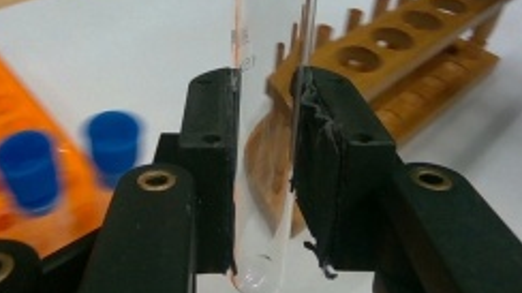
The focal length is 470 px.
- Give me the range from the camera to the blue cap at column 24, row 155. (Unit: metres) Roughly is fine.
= 0.12
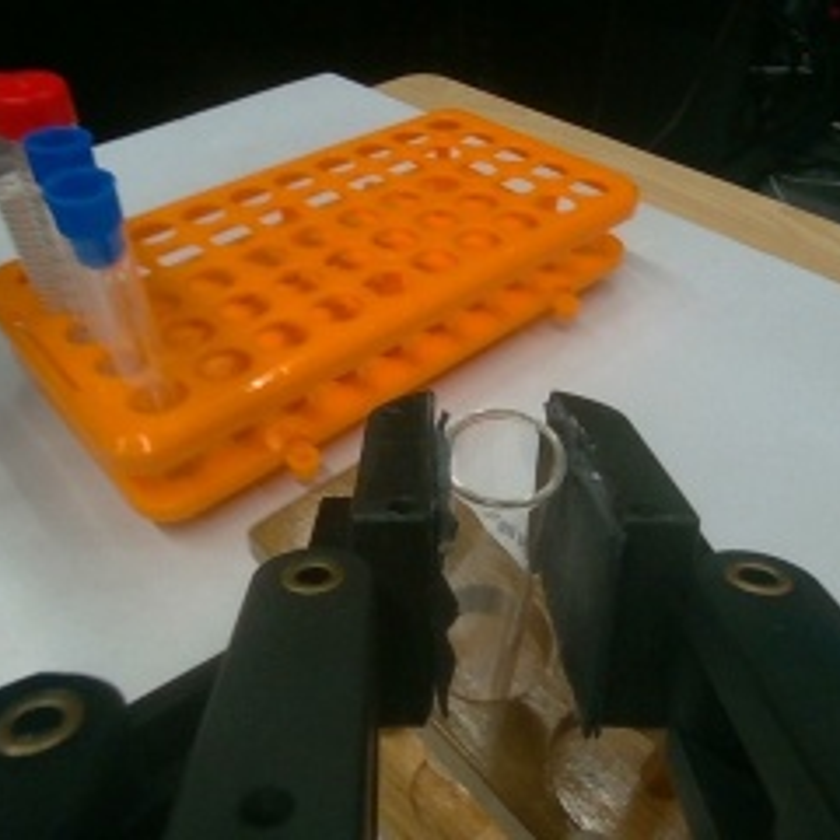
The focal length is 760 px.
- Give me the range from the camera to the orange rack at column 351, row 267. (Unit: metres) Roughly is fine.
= 0.29
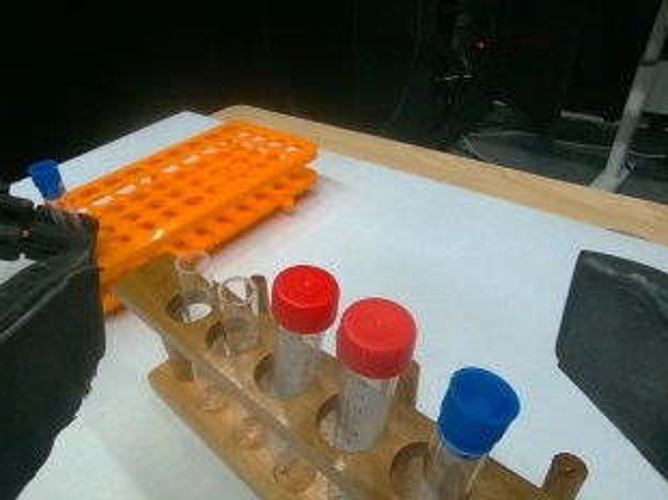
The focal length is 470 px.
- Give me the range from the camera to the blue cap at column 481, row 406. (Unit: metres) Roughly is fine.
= 0.11
